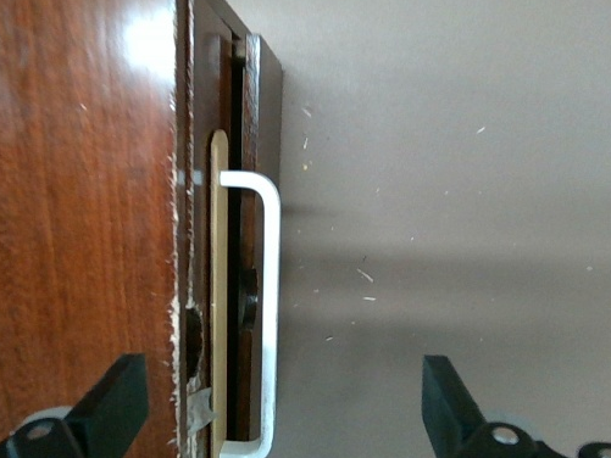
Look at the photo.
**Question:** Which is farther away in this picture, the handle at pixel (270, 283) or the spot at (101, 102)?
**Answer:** the handle at pixel (270, 283)

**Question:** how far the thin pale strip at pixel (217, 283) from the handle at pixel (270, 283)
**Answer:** 0.028 m

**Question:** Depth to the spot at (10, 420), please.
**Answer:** 0.214 m

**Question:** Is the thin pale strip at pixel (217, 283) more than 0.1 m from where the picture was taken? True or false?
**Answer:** true

